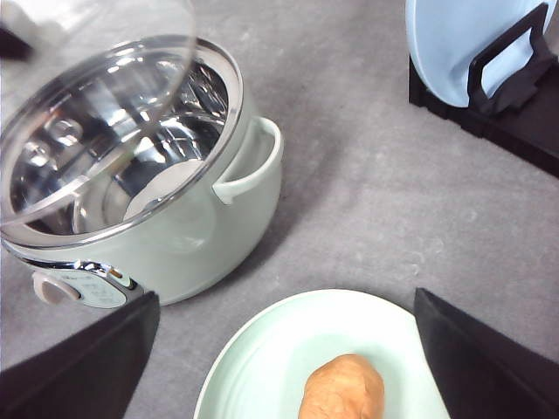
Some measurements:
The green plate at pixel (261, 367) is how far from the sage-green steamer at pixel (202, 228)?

roughly 0.124 m

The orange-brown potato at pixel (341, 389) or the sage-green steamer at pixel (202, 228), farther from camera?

the sage-green steamer

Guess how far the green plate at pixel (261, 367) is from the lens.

roughly 0.320 m

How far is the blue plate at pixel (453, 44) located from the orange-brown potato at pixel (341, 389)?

roughly 0.326 m

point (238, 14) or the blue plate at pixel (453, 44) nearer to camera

the blue plate at pixel (453, 44)

